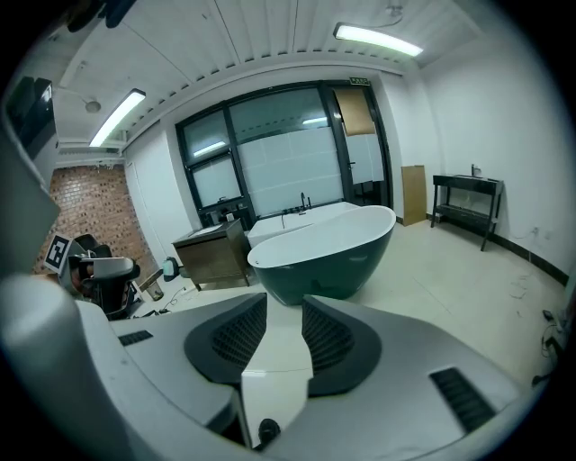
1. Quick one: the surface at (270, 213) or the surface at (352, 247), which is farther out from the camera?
The surface at (270, 213)
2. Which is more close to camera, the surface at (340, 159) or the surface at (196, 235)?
The surface at (196, 235)
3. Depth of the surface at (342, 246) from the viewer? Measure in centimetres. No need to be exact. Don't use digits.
One hundred thirty-three centimetres
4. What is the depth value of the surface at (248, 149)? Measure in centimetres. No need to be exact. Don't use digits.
One hundred seventy-eight centimetres
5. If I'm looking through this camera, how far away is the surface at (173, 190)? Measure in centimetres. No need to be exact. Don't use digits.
One hundred sixty-one centimetres
